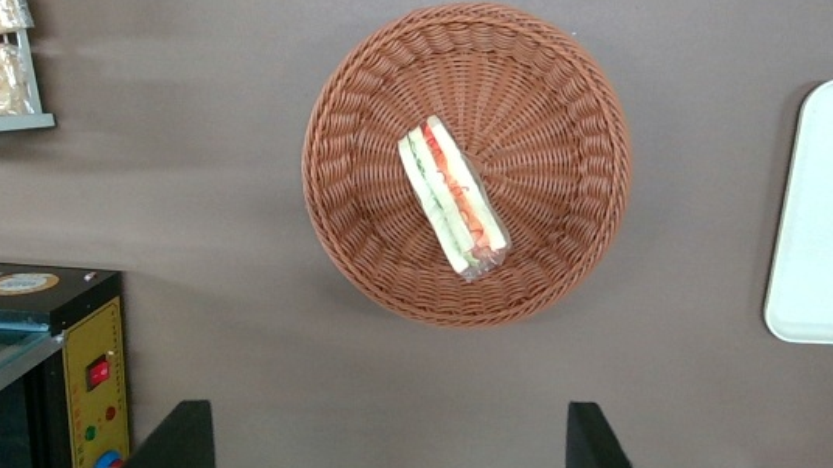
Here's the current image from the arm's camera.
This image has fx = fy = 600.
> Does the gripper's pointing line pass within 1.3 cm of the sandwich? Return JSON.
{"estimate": false}
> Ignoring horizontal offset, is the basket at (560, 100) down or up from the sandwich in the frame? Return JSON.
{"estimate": "up"}
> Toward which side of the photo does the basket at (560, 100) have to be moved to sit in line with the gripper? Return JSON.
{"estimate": "left"}
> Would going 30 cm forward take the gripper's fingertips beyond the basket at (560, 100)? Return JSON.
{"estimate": false}
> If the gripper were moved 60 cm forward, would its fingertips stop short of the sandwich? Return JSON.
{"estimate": false}
